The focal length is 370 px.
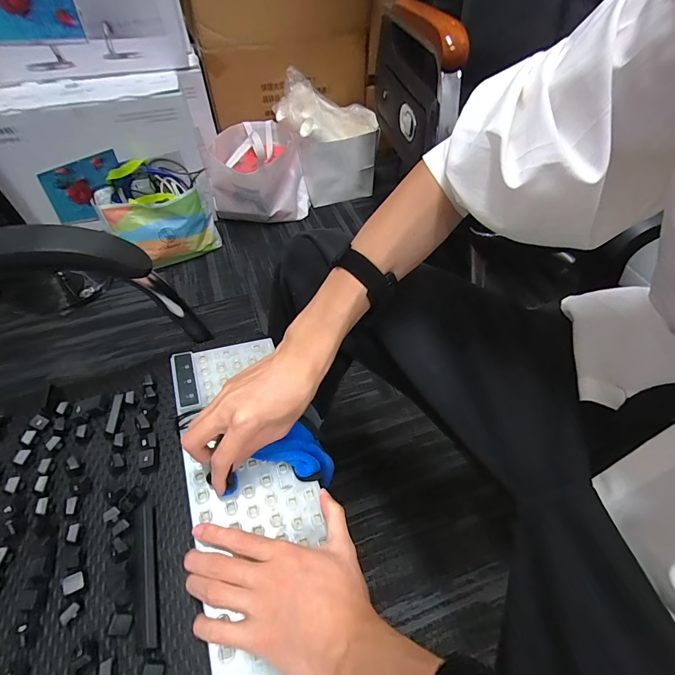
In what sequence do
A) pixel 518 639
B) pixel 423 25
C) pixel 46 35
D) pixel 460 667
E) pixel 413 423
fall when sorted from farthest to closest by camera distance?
pixel 46 35 > pixel 413 423 > pixel 423 25 > pixel 518 639 > pixel 460 667

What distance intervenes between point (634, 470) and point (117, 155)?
1.471 meters

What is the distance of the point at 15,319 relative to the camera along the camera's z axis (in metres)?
1.117

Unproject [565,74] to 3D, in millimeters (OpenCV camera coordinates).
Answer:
(152, -176, 245)

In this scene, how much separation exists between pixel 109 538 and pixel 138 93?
1.190 m

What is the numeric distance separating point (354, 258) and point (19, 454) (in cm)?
41.0

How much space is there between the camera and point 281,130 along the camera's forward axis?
4.320 feet

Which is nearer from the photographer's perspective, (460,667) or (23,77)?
(460,667)

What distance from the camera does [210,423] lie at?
33.0 cm

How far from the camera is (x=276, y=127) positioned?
1316 millimetres

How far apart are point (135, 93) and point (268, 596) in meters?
1.289

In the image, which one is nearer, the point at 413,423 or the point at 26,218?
the point at 413,423

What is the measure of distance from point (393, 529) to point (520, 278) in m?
0.784

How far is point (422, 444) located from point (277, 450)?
1.952 ft

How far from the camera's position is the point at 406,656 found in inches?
9.21

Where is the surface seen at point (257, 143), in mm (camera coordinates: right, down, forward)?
(-266, -645, 1224)

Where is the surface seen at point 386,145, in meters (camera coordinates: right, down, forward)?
(0.193, -0.760, 1.457)

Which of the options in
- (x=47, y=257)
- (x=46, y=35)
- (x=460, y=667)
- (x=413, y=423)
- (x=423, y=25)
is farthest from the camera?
(x=46, y=35)

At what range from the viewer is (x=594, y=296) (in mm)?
422

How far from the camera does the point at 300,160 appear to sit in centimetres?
136.4

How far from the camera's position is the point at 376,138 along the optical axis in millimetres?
1375

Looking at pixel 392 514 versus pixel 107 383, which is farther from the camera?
pixel 107 383

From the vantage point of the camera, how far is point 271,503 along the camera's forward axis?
365 mm
